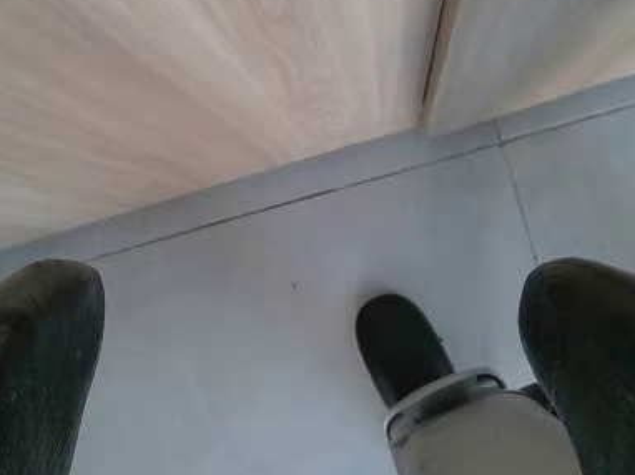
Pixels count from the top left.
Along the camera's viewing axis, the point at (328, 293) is 0.655 meters out.
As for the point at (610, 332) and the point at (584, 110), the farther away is the point at (584, 110).
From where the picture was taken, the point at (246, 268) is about 0.661 meters away.
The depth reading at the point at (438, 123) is 0.558 meters.
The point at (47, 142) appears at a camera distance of 0.352 meters.
